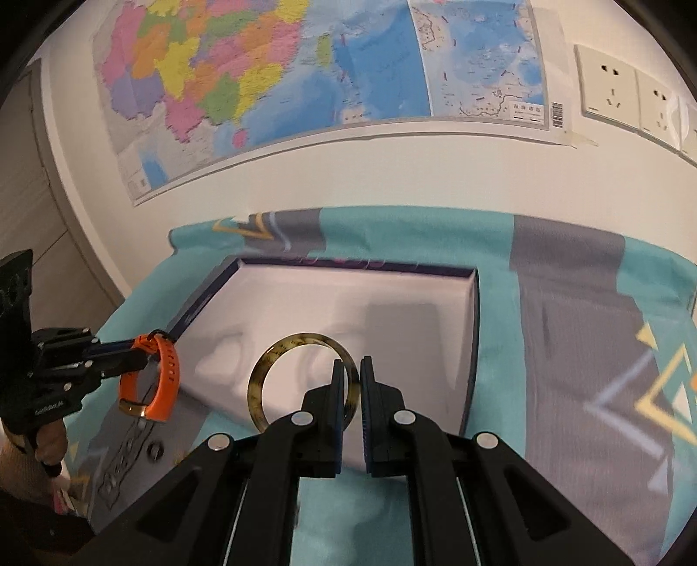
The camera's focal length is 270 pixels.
How far is the spot at column 164, row 208 from where the picture was taken? 51.0 centimeters
How far is the spot at column 539, row 207 from where the picture was taken? 24.4 centimeters
How far is the spot at column 315, row 156 from where the picture was taken? 31.6 centimeters
How far is the spot at column 150, row 147 from where the picture was taken? 38.9 centimeters
